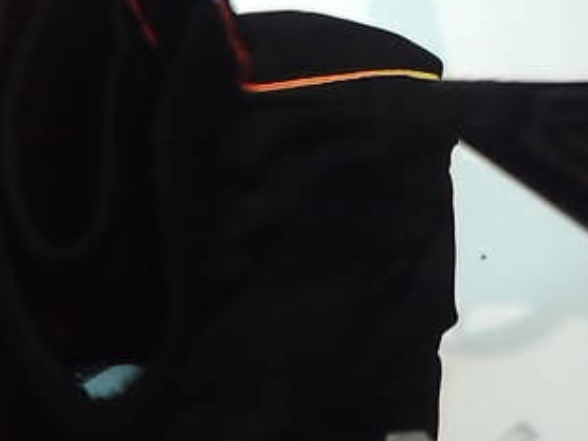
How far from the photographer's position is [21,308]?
20.4cm

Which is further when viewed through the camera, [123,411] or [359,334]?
[359,334]

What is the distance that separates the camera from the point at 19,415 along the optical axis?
22.4 centimetres

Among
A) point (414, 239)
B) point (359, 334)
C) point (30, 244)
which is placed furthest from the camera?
point (414, 239)

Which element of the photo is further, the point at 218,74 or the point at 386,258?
the point at 386,258

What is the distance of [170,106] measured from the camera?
8.54 inches

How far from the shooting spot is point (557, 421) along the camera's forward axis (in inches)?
16.30

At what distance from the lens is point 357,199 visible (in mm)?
293

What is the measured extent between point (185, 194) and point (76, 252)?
3.5 centimetres

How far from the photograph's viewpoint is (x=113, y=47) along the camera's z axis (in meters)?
0.217

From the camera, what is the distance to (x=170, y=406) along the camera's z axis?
9.30 inches

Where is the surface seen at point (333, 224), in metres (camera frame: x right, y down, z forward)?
(0.013, 0.001, 0.284)

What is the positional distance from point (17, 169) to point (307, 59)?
0.424ft

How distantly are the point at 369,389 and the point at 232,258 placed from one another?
0.066 m

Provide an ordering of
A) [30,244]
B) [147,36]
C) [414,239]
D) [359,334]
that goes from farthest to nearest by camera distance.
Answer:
[414,239], [359,334], [147,36], [30,244]

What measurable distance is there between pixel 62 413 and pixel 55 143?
7.0cm

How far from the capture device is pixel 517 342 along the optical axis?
41.1cm

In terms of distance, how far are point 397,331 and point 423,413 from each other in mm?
37

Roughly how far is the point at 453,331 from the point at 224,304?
0.528 ft

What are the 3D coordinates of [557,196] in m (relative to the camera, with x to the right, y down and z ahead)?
(0.064, -0.006, 0.217)

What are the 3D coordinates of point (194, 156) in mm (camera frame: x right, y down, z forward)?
(-27, -17, 226)

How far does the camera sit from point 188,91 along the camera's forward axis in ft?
0.721

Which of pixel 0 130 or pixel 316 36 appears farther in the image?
pixel 316 36
